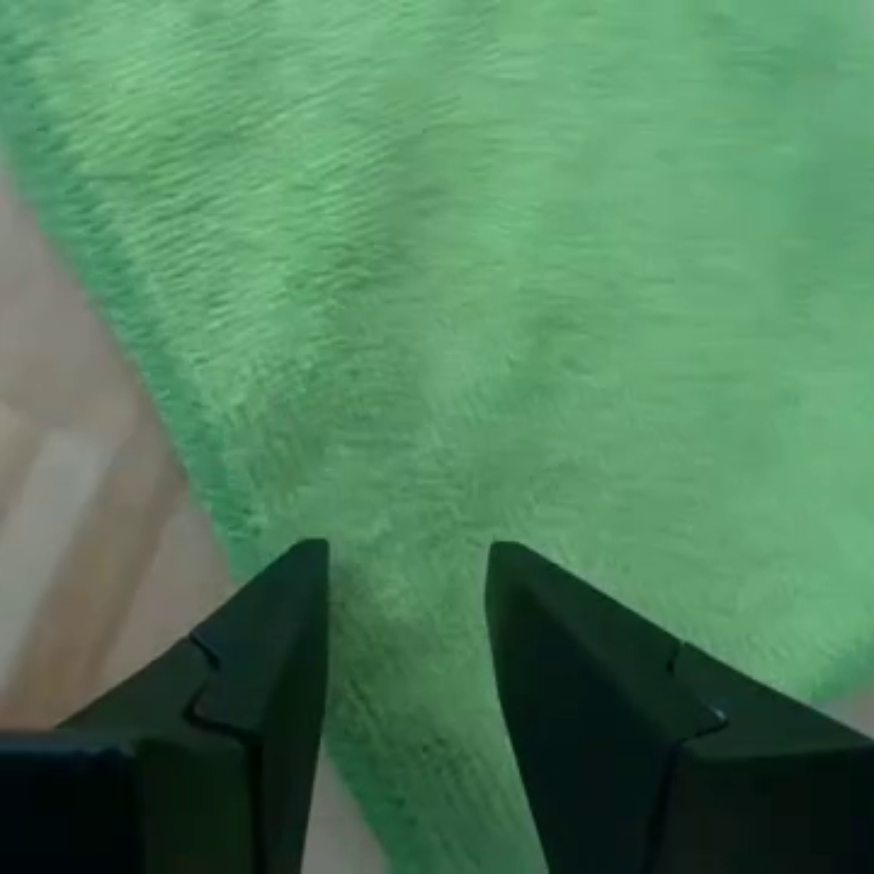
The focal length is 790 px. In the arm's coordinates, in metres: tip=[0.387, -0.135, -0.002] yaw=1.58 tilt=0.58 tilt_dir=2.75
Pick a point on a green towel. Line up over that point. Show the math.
Green towel: pixel (564, 277)
Going straight down, the gripper lands at: (404, 582)
Error right in the image ~ 0.028 m
Error up in the image ~ 0.051 m
Image right, in the arm's axes = (cos(yaw), sin(yaw)) = (cos(1.58), sin(1.58)) = (-0.009, 1.000)
Image up, in the arm's axes = (-sin(yaw), cos(yaw)) = (-1.000, -0.009)
Move = error right * image right + error up * image up = 0.028 * (-0.009, 1.000) + 0.051 * (-1.000, -0.009) = (-0.051, 0.028) m
Goal = tip + move = (0.387, -0.135) + (-0.051, 0.028) = (0.336, -0.107) m
Distance to move = sqrt((-0.051)**2 + 0.028**2) = 0.058 m
Lined up already (within 0.02 m)? 0.058 >= 0.02, so no
